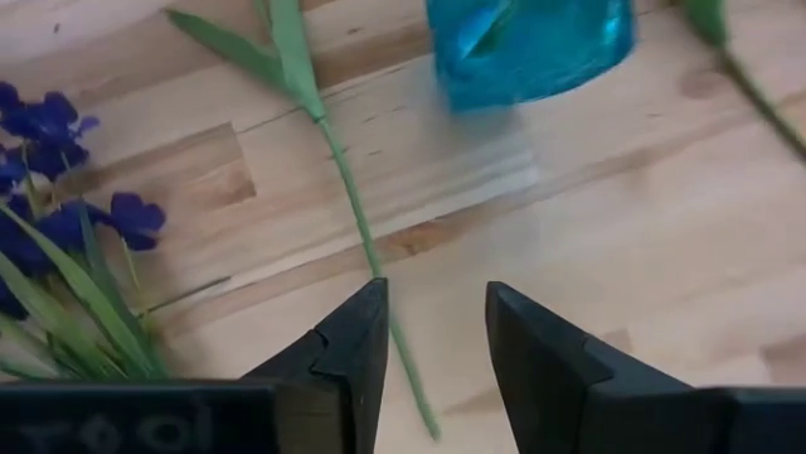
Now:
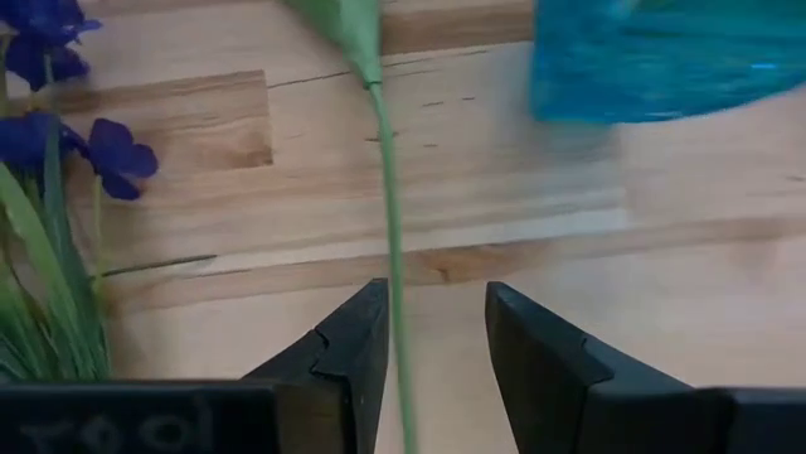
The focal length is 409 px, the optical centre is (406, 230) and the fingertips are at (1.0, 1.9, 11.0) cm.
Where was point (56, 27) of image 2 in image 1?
[63, 132]
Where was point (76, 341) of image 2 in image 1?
[145, 367]
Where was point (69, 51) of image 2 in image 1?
[75, 144]
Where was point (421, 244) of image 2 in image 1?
[385, 230]
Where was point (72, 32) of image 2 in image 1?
[77, 133]
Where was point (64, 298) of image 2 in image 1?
[128, 335]
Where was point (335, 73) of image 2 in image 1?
[287, 112]
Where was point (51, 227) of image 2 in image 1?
[102, 285]
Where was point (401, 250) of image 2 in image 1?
[371, 239]
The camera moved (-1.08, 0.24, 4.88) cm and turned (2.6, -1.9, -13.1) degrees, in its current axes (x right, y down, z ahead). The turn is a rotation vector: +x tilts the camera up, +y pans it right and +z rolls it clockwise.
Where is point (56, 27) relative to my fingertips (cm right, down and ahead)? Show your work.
In image 1: (63, 132)
Lens distortion: small
Corrected for the turn = (63, 132) rotated by (-2.6, 1.9, 13.1) degrees = (117, 83)
Parallax in x = 117 − 56 = 61 px
Pixels from centre = 117 − 406 = -289 px
Depth = (focal length × move right − pixels from centre × move ahead) ÷ parallax = (409 × (-1.08) − (-289) × 4.88) ÷ 61 = (-441.72 − (-1410.32)) ÷ 61 = 968.6 ÷ 61 = 15.9 cm
Right of the camera ≈ -13.8 cm
Down from the camera ≈ -8.0 cm
Offset = (right, down, depth) − fingertips = (-13.8, -8.0, 15.9) − (1.0, 1.9, 11.0) = (-14.8, -9.9, 4.9) cm
Would closing now pinch that exact spot? no
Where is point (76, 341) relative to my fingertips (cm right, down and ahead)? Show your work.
In image 1: (145, 367)
Lens distortion: small
Corrected for the turn = (145, 367) rotated by (-2.6, 1.9, 13.1) degrees = (135, 323)
Parallax in x = 135 − 76 = 59 px
Pixels from centre = 135 − 406 = -271 px
Depth = (focal length × move right − pixels from centre × move ahead) ÷ parallax = (409 × (-1.08) − (-271) × 4.88) ÷ 59 = (-441.72 − (-1322.48)) ÷ 59 = 880.76 ÷ 59 = 14.9 cm
Right of the camera ≈ -12.2 cm
Down from the camera ≈ 4.1 cm
Offset = (right, down, depth) − fingertips = (-12.2, 4.1, 14.9) − (1.0, 1.9, 11.0) = (-13.2, 2.2, 3.9) cm
Would closing now pinch that exact spot? no
